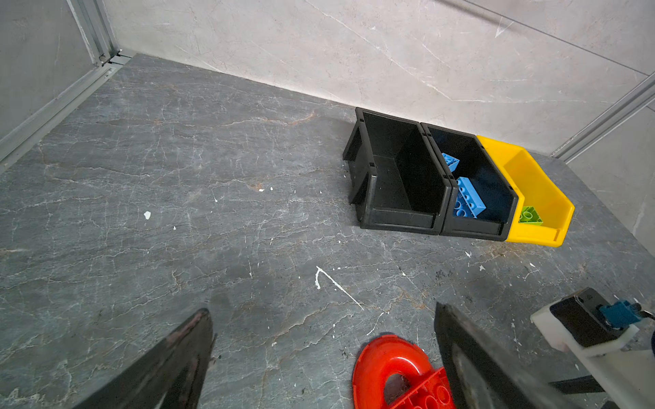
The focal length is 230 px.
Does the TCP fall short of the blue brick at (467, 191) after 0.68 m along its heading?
no
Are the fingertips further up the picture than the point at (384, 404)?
yes
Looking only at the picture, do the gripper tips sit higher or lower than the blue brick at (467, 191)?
lower
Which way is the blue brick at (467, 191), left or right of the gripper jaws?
right
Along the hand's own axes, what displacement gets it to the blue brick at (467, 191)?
right: 0.247 m, then down: 0.085 m, then forward: 0.292 m
